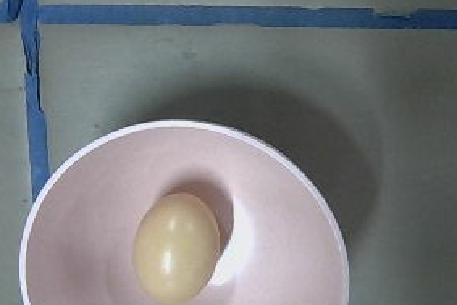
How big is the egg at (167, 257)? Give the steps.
Actual size ≈ 4.9 cm
Endpoints: (141, 284), (212, 213)
Size in pixels = sqrt((212 - 141)^2 + (284 - 213)^2) = 100 px
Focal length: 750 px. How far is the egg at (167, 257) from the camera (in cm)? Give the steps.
Depth = focal length * actual size / size in pixels = 750 * 4.9 / 100 = 36.8 cm
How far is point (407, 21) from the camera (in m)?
0.382
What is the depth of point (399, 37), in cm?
38.4
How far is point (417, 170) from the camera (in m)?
0.400
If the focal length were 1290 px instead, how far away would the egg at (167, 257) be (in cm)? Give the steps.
Depth = focal length * actual size / size in pixels = 1290 * 4.9 / 100 = 63.2 cm
